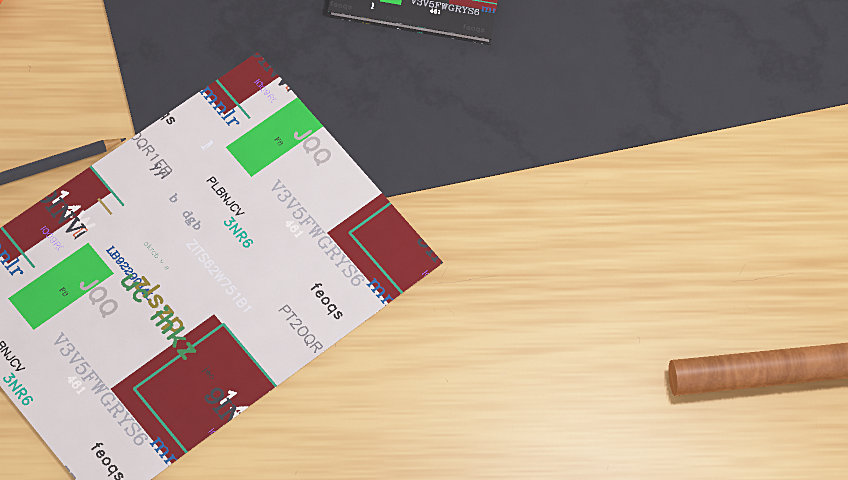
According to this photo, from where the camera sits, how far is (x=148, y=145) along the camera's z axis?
1.76m

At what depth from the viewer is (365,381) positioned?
170.4cm

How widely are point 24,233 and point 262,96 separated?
7.81 inches

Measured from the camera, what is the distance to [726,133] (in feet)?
5.93

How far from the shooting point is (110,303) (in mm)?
1708

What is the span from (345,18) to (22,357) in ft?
1.14

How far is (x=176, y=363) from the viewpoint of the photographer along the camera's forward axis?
1695mm

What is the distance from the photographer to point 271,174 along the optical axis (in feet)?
5.77

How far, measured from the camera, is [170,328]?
1.70 metres

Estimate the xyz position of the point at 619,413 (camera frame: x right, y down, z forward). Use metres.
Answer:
(0.135, 0.120, 1.712)

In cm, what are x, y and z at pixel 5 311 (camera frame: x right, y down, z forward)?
(-28.7, 4.9, 169.9)

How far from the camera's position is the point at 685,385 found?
1.70m

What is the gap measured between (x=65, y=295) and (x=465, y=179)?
295 millimetres

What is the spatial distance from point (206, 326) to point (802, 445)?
42.0 centimetres

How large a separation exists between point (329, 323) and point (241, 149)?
146mm

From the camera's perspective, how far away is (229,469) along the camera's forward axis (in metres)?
1.67

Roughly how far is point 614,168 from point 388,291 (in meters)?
0.19

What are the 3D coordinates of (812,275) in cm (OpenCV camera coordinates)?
(27.7, 2.5, 176.7)
